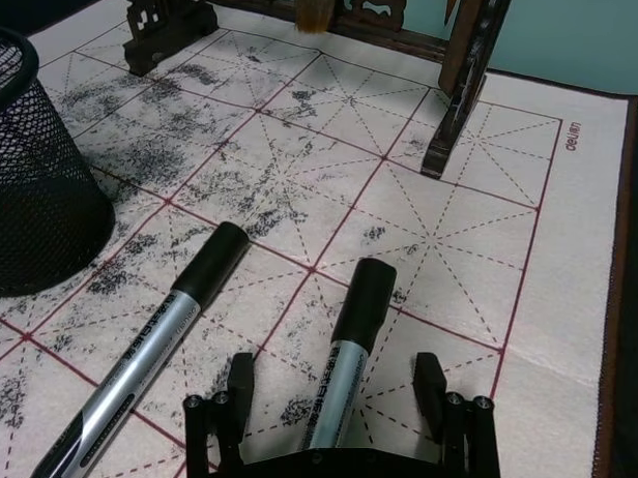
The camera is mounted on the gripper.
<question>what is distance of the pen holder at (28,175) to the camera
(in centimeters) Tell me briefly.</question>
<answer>I'd say 17.4 centimeters.</answer>
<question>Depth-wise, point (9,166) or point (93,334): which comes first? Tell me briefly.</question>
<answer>Point (9,166) is closer.</answer>
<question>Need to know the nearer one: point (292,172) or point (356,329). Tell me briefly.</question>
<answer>Point (356,329), I think.</answer>
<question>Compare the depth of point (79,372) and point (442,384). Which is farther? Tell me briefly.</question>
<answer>Point (79,372), I'd say.</answer>
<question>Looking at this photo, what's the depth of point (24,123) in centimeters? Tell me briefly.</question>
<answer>About 16.5 centimeters from the camera.</answer>
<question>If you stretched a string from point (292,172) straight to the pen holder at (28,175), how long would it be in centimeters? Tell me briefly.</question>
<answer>~14.2 centimeters</answer>
